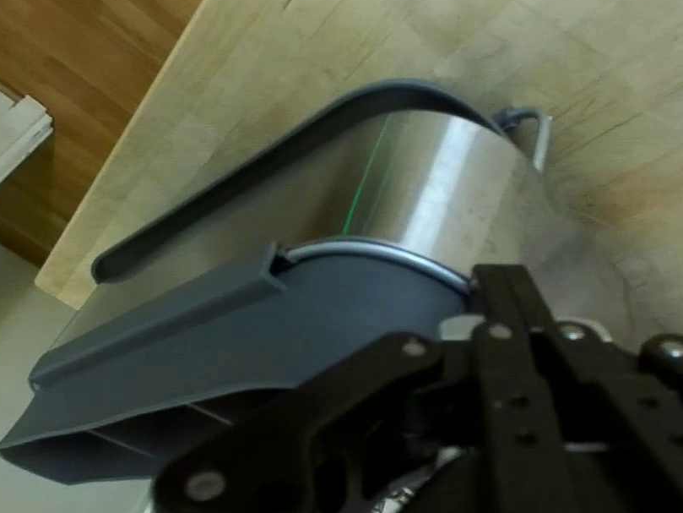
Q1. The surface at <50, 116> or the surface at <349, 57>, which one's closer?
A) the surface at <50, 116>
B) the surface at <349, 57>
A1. B

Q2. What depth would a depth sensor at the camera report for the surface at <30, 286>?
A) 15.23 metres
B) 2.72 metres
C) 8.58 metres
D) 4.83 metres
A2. B

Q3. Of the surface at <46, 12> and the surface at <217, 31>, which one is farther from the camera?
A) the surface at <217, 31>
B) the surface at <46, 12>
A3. B

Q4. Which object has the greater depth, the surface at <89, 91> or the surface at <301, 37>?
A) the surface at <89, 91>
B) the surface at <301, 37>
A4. A

